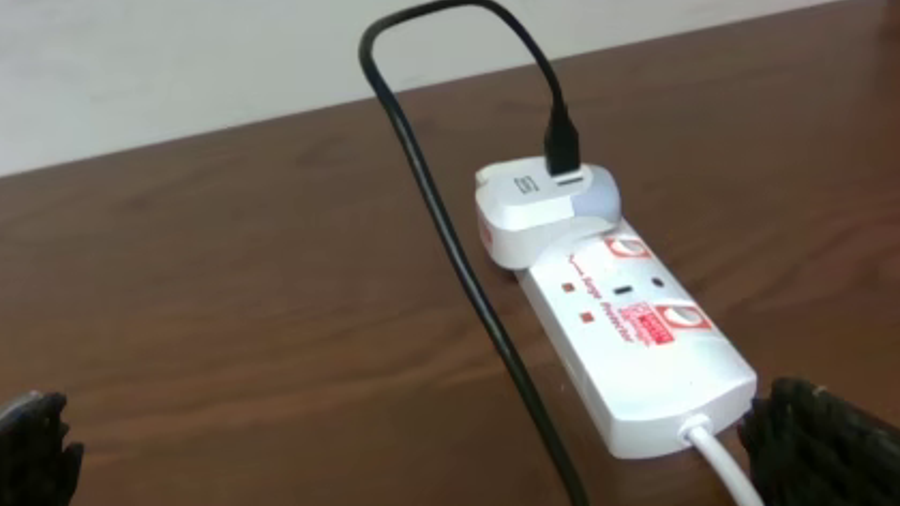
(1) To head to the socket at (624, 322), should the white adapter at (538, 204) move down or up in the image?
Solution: down
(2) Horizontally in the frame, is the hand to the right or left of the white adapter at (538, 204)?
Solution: left
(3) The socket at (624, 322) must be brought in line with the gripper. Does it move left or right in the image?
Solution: left
